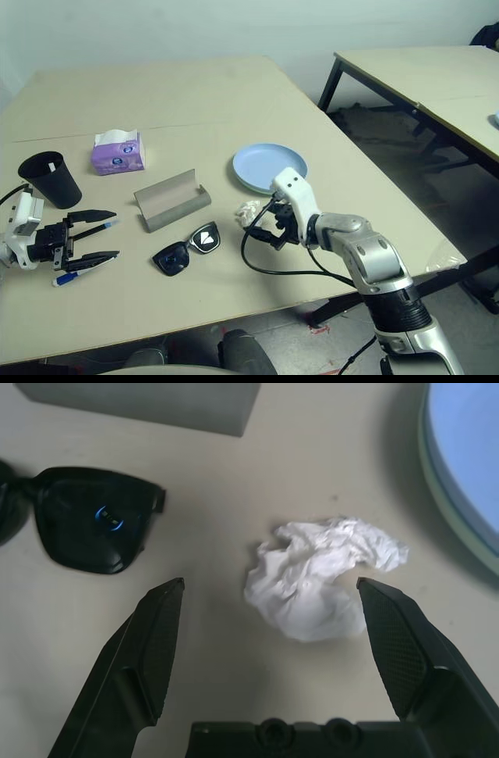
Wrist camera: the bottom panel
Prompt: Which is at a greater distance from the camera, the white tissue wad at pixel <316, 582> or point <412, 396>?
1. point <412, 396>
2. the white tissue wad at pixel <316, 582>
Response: 1

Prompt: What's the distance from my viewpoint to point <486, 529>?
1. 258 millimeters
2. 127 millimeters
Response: 2

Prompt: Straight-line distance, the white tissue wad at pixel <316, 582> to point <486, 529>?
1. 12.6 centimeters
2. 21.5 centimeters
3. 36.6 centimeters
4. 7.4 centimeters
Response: 4

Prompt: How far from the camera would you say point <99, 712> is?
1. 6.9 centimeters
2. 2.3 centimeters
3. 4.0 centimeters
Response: 1

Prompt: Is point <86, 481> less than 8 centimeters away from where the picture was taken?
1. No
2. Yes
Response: 1

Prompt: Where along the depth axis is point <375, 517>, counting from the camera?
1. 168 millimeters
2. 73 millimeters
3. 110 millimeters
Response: 1

